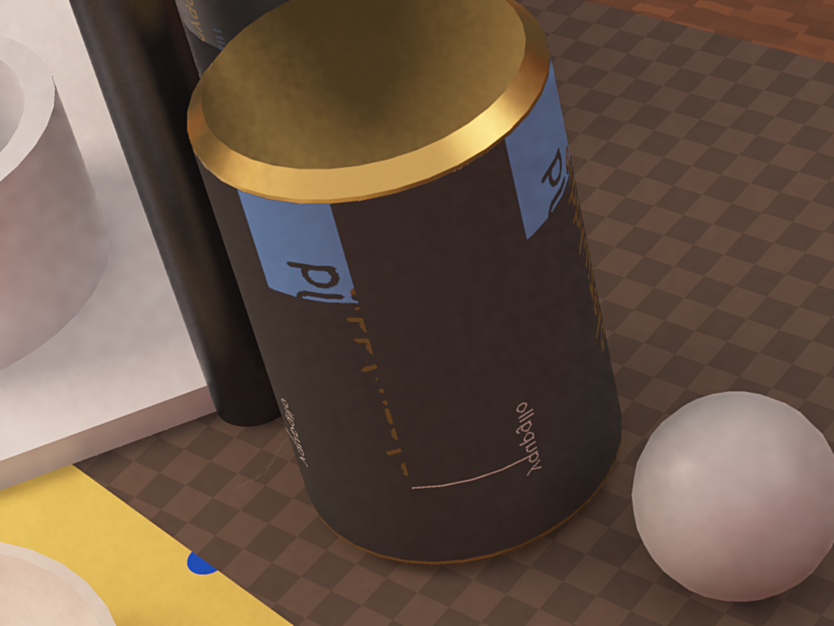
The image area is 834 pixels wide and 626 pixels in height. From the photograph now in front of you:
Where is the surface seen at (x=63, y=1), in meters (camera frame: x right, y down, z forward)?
(-0.109, -0.096, 0.688)

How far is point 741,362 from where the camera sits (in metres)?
0.519

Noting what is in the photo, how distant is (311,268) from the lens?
434mm

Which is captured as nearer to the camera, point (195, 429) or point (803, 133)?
point (195, 429)

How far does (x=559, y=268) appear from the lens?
0.454 m

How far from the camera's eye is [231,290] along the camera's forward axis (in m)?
0.510

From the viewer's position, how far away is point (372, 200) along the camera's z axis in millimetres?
420

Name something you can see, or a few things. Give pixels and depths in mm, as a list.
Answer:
- ball (735, 496): 437 mm

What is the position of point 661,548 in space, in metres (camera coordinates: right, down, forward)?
(0.049, 0.047, 0.449)

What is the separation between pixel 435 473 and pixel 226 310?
0.245 ft

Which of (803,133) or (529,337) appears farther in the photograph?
(803,133)

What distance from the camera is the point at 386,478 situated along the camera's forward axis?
1.542ft

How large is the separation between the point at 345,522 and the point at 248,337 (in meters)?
0.055

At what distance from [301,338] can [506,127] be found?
6.3 centimetres

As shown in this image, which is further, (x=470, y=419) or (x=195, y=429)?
(x=195, y=429)

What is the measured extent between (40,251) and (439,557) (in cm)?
13.7

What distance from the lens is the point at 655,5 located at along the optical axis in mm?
1984

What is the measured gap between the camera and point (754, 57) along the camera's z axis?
0.608 m
